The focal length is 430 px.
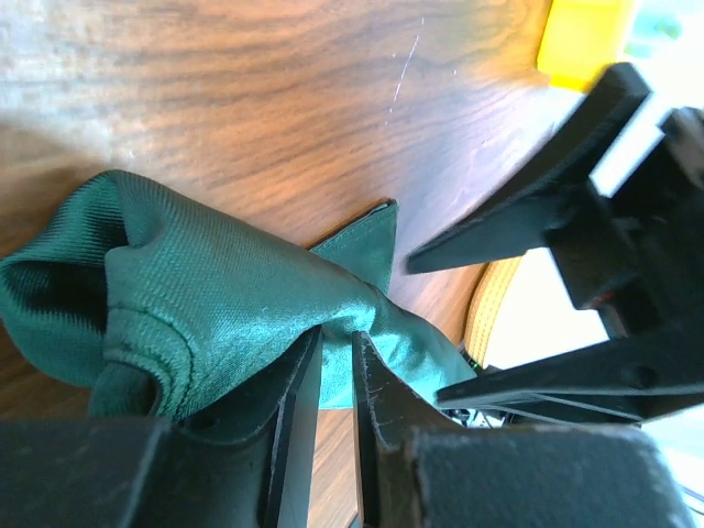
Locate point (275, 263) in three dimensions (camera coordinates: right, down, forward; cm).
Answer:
(-2.2, -0.1, 11.2)

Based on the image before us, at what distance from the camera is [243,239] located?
0.335ft

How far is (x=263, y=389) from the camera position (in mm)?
91

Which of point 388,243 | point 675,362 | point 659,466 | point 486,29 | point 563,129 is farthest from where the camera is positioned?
point 486,29

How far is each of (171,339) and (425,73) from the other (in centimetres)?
16.0

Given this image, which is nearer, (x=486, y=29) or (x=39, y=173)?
(x=39, y=173)

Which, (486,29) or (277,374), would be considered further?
(486,29)

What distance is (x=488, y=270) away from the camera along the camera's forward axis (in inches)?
18.88

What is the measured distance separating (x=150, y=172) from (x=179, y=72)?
0.071 ft

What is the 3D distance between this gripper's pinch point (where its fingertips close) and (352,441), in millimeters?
152

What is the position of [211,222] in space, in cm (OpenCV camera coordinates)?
(-3.2, -1.0, 9.3)

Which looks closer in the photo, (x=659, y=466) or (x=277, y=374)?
(x=659, y=466)

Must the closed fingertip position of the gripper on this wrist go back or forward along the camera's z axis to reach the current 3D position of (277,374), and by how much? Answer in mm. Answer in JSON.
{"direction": "back", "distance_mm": 48}

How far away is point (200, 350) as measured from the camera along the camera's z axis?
0.084 m

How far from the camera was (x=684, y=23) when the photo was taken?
1.088 feet

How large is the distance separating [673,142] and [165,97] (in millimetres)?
165

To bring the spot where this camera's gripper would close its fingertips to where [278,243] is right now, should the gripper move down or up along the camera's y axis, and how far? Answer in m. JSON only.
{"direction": "up", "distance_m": 0.031}

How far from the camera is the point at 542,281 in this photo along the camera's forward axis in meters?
0.495

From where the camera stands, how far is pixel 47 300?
0.075 metres

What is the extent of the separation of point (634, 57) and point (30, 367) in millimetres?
432

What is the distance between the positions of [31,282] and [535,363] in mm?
154

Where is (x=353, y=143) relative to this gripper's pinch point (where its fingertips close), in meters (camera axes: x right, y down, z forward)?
(0.006, -0.069, 0.007)

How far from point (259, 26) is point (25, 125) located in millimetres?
56

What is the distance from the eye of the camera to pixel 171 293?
0.080 meters

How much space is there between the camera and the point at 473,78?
0.801ft

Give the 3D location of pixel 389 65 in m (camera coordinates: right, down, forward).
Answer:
(0.011, -0.075, 0.159)

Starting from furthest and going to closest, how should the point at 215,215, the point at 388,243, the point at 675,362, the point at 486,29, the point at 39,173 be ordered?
the point at 486,29 > the point at 388,243 > the point at 675,362 > the point at 215,215 > the point at 39,173
